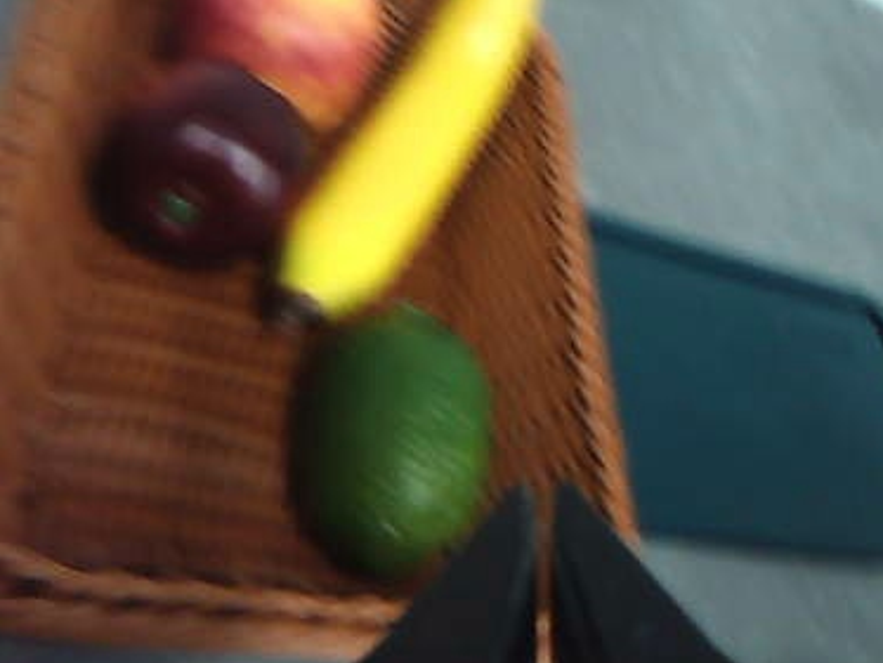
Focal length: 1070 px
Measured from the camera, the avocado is 11.8 in away.
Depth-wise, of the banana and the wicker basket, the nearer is the wicker basket.
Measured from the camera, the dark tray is 19.2 in away.
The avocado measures 2.4 in across.
